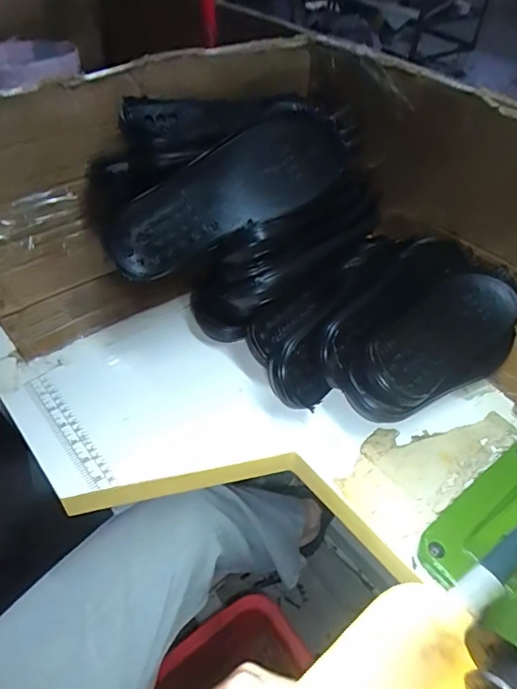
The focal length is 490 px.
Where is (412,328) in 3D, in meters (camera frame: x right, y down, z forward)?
(0.172, -0.018, 0.547)

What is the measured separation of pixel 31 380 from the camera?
0.56m

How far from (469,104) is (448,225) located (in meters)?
0.15

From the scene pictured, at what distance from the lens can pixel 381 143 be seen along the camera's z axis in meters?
0.65

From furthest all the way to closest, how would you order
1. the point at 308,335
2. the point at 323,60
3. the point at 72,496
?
the point at 323,60
the point at 308,335
the point at 72,496

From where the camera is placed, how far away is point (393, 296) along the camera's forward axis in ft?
1.80

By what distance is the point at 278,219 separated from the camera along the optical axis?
1.754ft

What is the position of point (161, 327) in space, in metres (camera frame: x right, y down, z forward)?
(-0.122, -0.021, 0.616)

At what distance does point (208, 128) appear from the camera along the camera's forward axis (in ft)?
1.79

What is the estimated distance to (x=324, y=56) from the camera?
2.094 feet

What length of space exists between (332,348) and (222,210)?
192 millimetres

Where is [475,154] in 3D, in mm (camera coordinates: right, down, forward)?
(266, -233, 602)

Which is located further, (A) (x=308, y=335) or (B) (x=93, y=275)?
(B) (x=93, y=275)

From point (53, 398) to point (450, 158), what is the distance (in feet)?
1.85

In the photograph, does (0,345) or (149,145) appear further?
(0,345)

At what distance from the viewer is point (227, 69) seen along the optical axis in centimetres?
62.1

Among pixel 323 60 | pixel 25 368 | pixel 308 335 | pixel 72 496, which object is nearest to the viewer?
pixel 72 496

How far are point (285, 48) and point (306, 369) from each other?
41.9cm

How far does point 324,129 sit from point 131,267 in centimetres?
24.8

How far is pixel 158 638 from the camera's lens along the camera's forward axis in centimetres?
49.0

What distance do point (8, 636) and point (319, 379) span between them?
0.39 metres

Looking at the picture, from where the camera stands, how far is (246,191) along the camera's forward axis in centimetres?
53.5

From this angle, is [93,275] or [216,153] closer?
[216,153]
